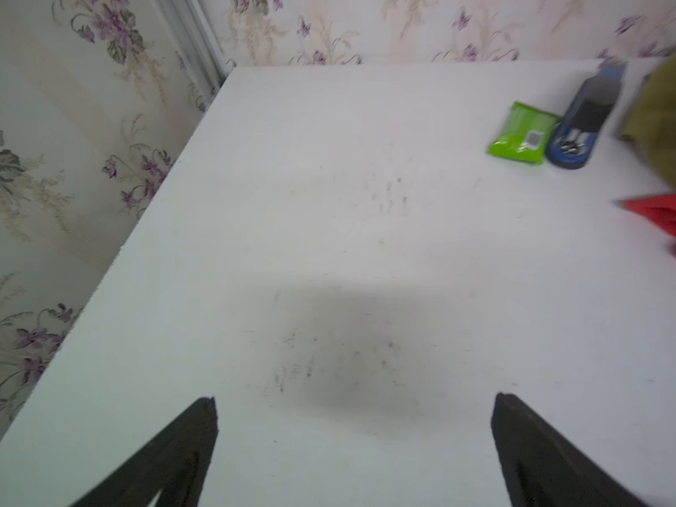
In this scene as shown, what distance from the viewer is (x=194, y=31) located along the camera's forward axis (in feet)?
1.475

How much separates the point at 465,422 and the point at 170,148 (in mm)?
504

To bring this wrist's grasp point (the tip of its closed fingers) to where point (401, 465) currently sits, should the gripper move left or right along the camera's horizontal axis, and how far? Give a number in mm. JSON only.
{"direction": "right", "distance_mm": 37}

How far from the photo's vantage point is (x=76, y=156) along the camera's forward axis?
1.101 feet

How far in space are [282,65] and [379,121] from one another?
0.235 metres

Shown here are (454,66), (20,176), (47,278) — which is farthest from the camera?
(454,66)

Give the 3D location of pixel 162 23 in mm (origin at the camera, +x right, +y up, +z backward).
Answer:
(-252, 310, -424)

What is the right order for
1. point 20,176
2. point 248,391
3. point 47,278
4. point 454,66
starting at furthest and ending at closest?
point 454,66
point 47,278
point 20,176
point 248,391

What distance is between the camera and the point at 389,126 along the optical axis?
1.161 ft

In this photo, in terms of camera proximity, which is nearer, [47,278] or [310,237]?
[310,237]

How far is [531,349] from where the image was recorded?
0.673 feet

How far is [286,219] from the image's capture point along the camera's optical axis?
0.305 m

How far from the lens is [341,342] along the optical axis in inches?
9.14

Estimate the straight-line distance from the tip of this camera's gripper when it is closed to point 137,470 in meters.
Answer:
0.057

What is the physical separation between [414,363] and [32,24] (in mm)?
459

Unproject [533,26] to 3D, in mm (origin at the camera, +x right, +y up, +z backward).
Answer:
(275, 297, -377)

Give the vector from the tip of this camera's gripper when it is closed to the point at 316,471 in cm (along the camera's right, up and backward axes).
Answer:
(-1.9, -8.6, -9.9)

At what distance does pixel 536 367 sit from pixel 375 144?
10.50 inches

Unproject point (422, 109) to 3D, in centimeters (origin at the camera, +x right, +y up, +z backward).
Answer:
(11.0, 17.6, -36.2)

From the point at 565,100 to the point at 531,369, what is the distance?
31.9 centimetres

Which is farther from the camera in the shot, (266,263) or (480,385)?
(266,263)

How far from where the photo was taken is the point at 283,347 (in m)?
0.238

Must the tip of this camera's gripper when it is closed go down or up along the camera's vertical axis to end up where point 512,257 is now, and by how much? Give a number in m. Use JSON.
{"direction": "up", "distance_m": 0.046}

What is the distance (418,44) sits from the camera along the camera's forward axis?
422 millimetres

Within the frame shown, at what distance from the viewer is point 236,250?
11.64 inches

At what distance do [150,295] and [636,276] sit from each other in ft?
1.406

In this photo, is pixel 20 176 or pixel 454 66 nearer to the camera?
pixel 20 176
